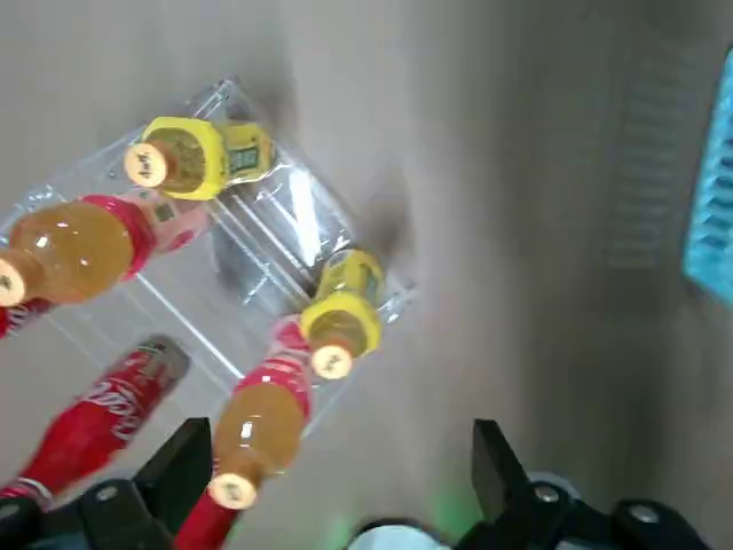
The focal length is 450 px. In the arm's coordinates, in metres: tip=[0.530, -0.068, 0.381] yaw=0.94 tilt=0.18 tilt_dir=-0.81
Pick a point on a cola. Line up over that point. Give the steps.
Cola: at (92, 418)
Going straight down, the gripper lands at: (376, 227)
Offset right in the picture ≈ -0.187 m
Offset up in the picture ≈ -0.082 m
Picture right, in the arm's axes = (cos(yaw), sin(yaw)) = (cos(0.94), sin(0.94)) = (0.590, 0.808)
Picture up, in the arm's axes = (-sin(yaw), cos(yaw)) = (-0.808, 0.590)
Move = offset right × picture right + offset up × picture up = -0.187 × (0.590, 0.808) + (-0.082) × (-0.808, 0.590) = (-0.044, -0.199) m
Target = tip + move = (0.530, -0.068) + (-0.044, -0.199) = (0.486, -0.267) m
Distance to move = √((-0.044)² + (-0.199)²) = 0.204 m
Lined up already (within 0.02 m)? 0.204 ≥ 0.02, so no
